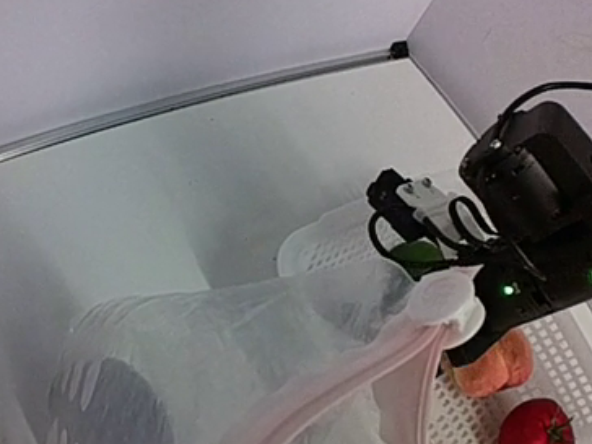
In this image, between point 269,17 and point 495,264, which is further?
point 269,17

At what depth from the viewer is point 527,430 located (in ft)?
1.54

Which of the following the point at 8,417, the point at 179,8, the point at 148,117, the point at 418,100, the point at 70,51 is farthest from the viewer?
the point at 418,100

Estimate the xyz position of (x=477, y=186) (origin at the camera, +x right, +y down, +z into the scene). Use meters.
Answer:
(0.098, -0.020, 0.288)

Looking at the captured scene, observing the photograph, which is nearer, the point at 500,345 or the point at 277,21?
the point at 500,345

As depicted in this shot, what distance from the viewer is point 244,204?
1.839 ft

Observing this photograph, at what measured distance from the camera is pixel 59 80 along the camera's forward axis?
0.49 meters

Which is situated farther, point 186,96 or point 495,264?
point 186,96

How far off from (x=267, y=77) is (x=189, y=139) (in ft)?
0.53

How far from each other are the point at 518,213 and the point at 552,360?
12.08 inches

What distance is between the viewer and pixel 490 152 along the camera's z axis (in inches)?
11.19

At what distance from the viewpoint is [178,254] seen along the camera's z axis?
503 mm

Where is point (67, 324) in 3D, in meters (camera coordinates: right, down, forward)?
(-0.191, 0.086, 0.430)

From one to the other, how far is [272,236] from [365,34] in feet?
1.22

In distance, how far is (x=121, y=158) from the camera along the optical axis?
0.54m

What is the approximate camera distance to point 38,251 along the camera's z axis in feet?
1.49

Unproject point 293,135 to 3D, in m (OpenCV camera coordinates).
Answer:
(-0.002, -0.099, 0.635)

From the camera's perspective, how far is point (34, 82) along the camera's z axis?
472mm

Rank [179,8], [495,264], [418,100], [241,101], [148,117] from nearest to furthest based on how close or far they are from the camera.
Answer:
[495,264] < [179,8] < [148,117] < [241,101] < [418,100]

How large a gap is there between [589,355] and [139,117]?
530mm

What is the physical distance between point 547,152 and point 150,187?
0.38m

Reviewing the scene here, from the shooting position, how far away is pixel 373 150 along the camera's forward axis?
67.0 cm

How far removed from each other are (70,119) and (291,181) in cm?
24.7
